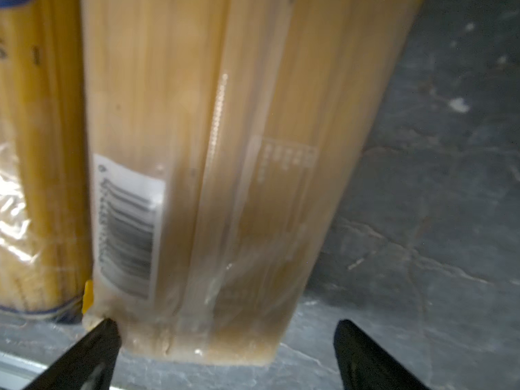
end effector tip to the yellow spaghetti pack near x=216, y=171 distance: 7 cm
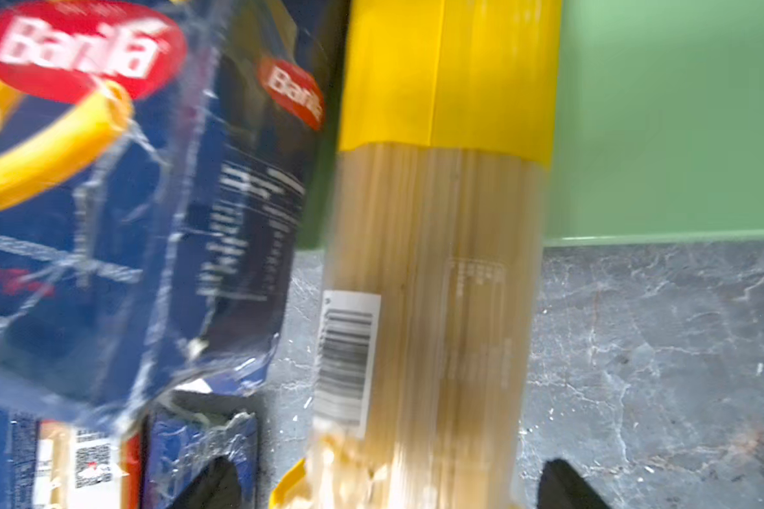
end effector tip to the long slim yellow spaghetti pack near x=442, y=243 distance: 6 cm
